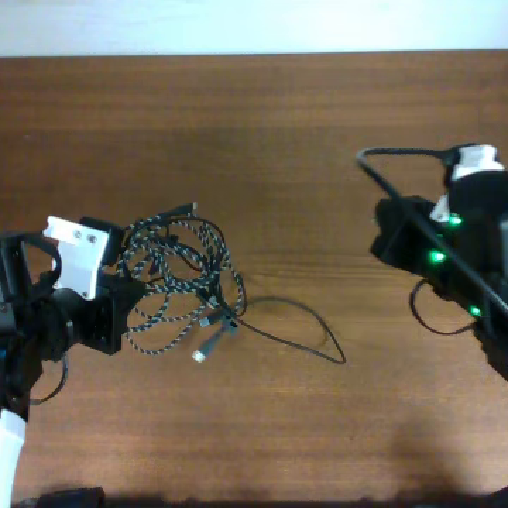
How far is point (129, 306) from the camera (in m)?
0.703
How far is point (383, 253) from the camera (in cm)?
58.9
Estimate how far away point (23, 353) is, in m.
0.506
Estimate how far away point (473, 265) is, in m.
0.501
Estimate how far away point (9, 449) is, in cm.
48.0
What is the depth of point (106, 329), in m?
0.632
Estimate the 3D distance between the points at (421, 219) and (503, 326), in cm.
14.3
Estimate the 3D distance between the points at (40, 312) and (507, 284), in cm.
40.1
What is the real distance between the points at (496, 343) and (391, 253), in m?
0.147
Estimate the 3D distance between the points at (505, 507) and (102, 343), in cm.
45.6
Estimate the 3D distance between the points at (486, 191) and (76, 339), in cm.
39.2
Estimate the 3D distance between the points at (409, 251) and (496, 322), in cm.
13.2
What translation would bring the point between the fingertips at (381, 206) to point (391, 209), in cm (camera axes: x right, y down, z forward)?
0.6, 0.4, -1.9
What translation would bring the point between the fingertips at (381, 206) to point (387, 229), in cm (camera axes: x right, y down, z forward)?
-0.1, 2.5, -3.4
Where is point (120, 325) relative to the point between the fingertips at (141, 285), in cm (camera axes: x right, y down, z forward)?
-1.4, 4.0, -4.7
